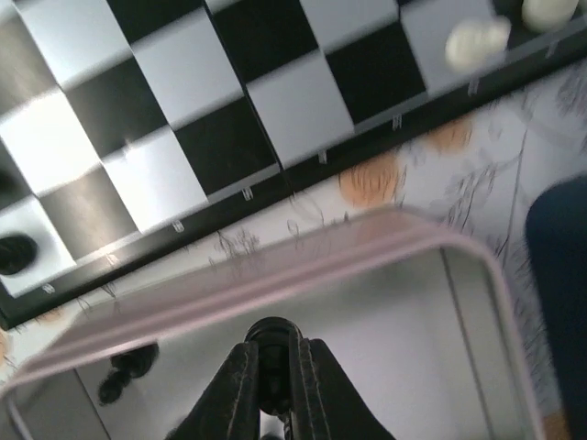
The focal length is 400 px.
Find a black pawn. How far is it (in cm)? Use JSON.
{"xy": [13, 252], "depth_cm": 15.8}
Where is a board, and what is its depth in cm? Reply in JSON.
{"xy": [156, 112], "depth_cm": 15.3}
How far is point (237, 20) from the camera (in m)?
0.15
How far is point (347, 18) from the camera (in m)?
0.15
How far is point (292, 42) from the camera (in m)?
0.15
